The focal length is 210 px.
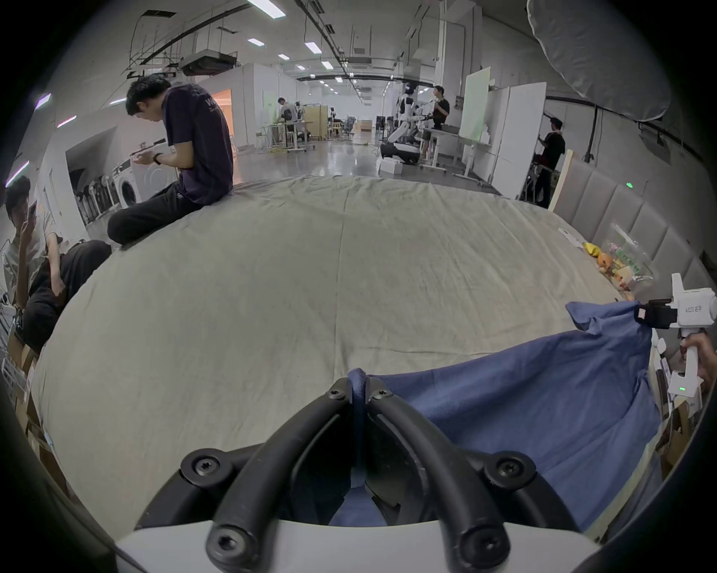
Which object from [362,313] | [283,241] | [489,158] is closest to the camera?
[362,313]

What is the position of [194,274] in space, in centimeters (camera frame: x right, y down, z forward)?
(-30.5, -2.5, 31.8)

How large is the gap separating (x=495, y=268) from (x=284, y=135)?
6038mm

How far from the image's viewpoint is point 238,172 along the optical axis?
3.128 m

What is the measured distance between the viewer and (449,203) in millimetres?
604

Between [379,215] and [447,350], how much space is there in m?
0.367

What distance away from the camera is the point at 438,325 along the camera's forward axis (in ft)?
0.872

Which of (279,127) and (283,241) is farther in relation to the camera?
(279,127)

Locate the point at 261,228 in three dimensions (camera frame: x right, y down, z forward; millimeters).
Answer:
(-219, -133, 436)

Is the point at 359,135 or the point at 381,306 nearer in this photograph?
the point at 381,306

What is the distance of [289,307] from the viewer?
275 mm

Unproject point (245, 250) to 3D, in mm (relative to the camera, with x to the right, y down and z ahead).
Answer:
(-220, -72, 372)

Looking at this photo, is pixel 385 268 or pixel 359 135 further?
pixel 359 135

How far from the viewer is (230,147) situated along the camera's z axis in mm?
621

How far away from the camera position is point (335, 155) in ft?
12.063

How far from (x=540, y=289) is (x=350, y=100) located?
679.1 centimetres

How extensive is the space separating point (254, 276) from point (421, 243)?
1.033 ft

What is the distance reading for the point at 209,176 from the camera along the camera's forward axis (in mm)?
570

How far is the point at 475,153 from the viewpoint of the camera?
3.080m

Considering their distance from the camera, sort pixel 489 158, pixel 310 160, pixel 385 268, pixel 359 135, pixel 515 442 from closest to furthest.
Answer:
pixel 515 442
pixel 385 268
pixel 489 158
pixel 310 160
pixel 359 135

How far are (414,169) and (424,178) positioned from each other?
55.4 cm

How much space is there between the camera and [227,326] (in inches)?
9.63

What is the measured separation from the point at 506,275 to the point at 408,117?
12.085ft
